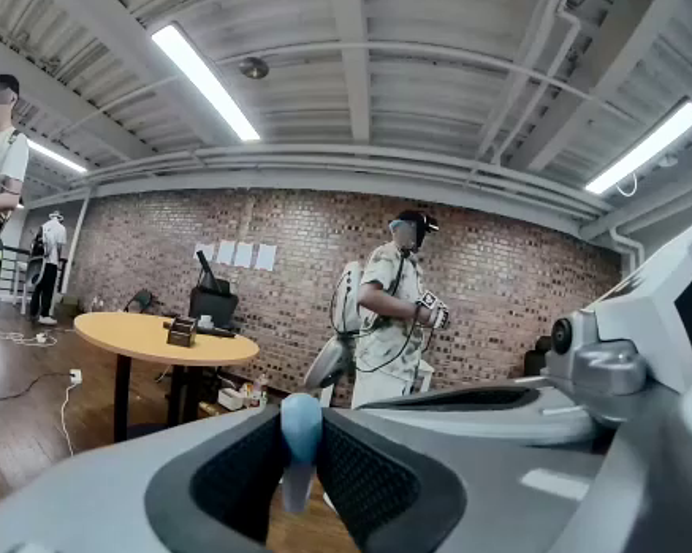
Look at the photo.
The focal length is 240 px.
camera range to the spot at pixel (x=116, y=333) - 0.71 m
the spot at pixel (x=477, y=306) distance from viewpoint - 2.39 m
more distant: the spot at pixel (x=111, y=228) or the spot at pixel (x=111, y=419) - the spot at pixel (x=111, y=228)
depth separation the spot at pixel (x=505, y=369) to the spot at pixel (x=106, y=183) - 0.90 m
